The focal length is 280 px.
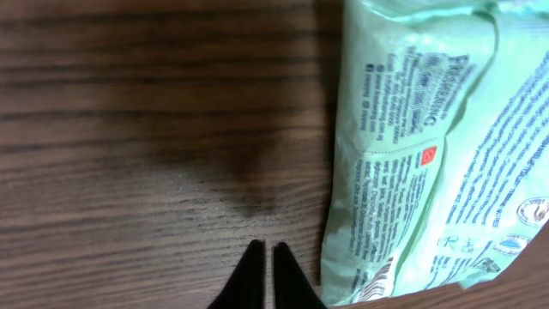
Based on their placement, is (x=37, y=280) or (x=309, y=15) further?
(x=37, y=280)

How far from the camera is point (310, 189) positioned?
0.106m

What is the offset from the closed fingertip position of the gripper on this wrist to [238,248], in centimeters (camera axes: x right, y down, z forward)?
(-1.4, 0.4, 1.8)

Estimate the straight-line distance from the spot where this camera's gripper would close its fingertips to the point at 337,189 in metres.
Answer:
0.033

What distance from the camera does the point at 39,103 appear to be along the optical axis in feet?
0.250

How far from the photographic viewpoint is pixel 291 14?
0.078 metres

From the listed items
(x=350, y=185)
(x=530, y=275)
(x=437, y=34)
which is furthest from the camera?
(x=530, y=275)

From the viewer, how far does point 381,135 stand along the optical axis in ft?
0.267

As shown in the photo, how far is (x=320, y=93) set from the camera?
0.296ft

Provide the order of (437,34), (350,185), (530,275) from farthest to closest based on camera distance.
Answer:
(530,275), (350,185), (437,34)

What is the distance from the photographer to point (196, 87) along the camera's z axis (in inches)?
3.24

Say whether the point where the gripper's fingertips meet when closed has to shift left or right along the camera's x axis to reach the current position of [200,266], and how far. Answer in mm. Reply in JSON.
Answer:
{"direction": "left", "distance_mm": 29}

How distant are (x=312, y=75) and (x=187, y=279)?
0.094 m

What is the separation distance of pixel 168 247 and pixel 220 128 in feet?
0.172

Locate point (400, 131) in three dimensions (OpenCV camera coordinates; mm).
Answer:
(38, -6, 81)

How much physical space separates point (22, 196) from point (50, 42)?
0.050m

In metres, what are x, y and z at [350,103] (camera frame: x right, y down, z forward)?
(0.023, -0.014, 0.080)

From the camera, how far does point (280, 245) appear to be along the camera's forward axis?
3.43 inches

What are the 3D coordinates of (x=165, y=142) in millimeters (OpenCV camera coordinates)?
(-34, -3, 88)

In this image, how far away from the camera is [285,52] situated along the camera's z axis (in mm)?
83

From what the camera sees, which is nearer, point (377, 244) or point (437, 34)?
point (437, 34)

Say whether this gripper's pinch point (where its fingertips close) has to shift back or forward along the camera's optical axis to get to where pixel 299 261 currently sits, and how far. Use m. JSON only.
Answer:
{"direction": "forward", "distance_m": 0.027}

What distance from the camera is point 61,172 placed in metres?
0.086

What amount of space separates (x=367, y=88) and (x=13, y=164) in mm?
105

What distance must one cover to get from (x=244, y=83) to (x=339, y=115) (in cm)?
3.1

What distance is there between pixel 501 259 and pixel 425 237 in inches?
1.82

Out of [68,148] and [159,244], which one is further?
[159,244]
